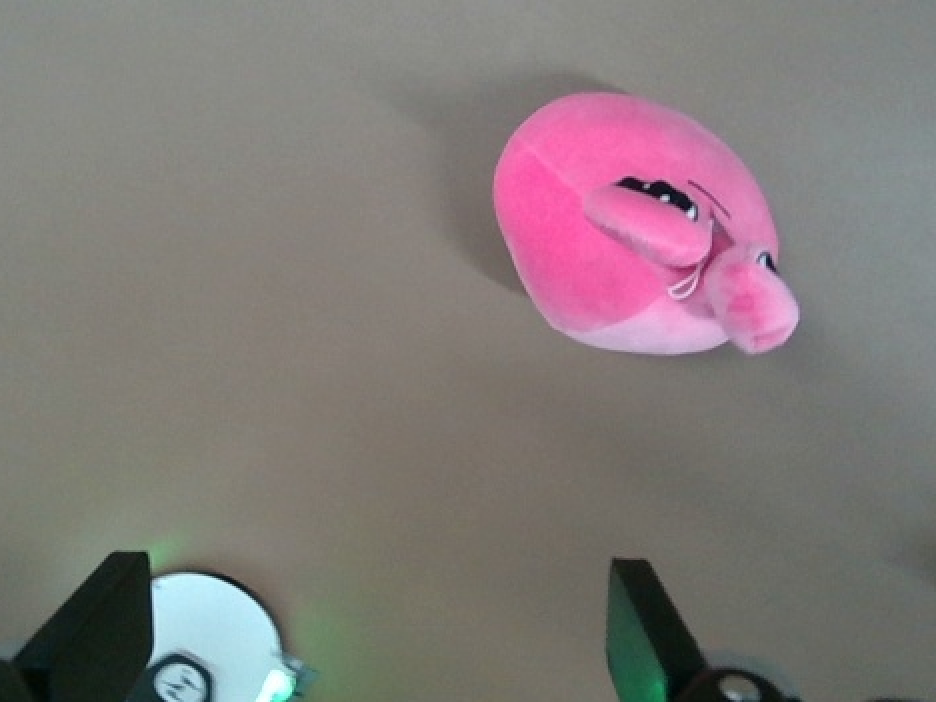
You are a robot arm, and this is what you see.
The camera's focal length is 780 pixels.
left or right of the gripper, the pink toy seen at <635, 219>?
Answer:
right
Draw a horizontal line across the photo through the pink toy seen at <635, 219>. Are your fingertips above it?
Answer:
no
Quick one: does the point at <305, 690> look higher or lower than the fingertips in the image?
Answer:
lower
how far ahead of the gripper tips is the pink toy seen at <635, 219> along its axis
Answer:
approx. 20 centimeters
